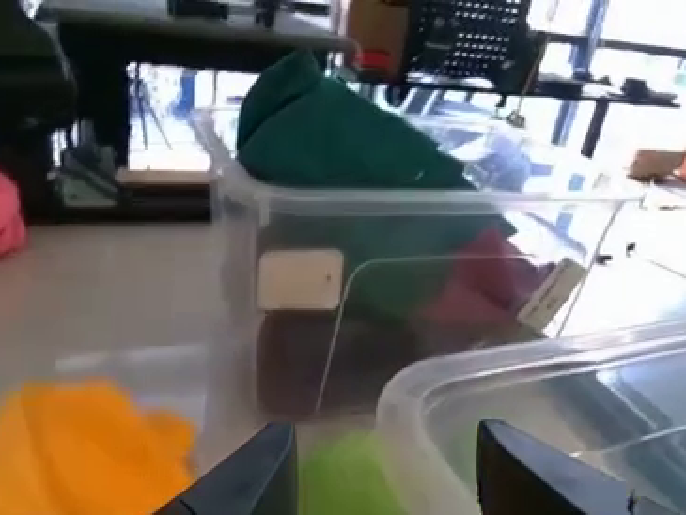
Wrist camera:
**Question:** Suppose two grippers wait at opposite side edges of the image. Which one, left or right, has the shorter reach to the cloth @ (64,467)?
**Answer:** left

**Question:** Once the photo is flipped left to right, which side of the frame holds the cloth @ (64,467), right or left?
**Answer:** right

